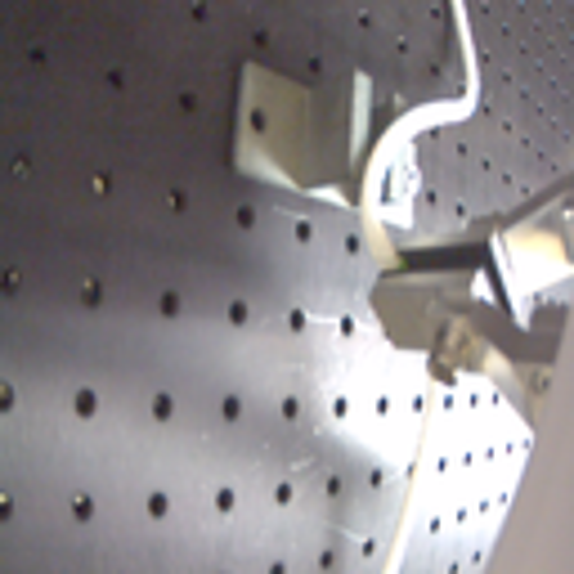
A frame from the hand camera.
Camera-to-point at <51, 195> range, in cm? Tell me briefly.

Looks like 12.0 centimeters.

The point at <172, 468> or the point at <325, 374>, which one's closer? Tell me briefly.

The point at <172, 468>, I think.

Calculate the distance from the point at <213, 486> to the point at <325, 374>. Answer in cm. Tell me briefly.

About 5.4 centimeters apart.

